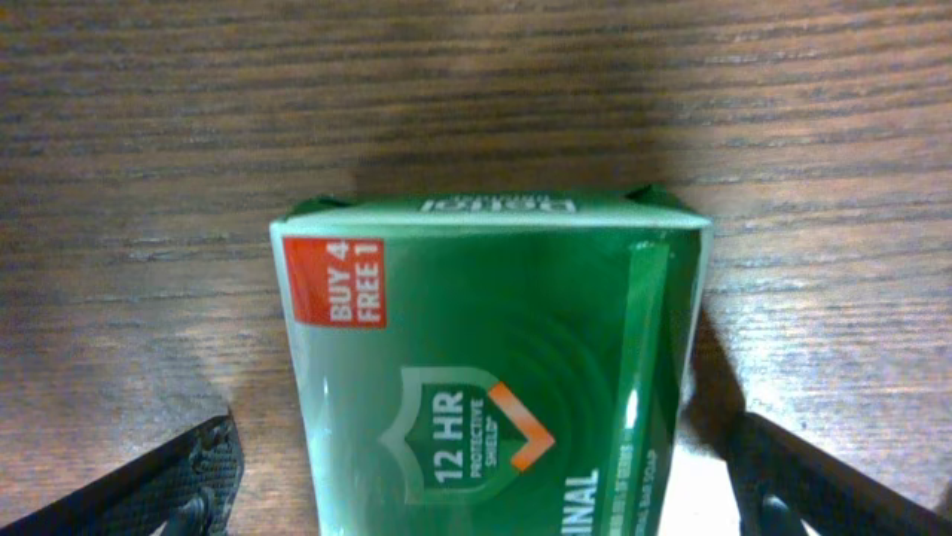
**Question:** Left/right offset of the green packet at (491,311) with respect to the end effector (mm)?
**Answer:** right 3 millimeters

